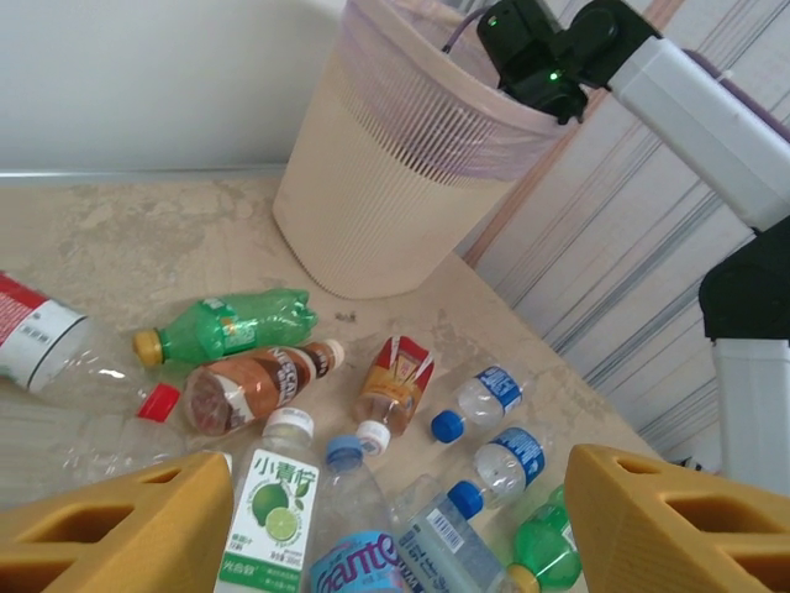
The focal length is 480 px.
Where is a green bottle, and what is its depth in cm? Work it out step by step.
Position in the image: (231, 324)
Endpoints: (133, 344), (311, 310)
Apparent size = √((311 − 133)² + (344 − 310)²) = 181 px
Physical size ≈ 15.9 cm
Depth = focal length × physical size ÷ apparent size = 480 × 15.9 ÷ 181 = 42.2 cm
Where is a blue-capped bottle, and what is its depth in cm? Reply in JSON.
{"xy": [511, 460], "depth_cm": 46.5}
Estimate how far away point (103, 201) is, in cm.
52.3
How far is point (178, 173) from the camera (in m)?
0.642
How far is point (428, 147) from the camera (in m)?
0.439
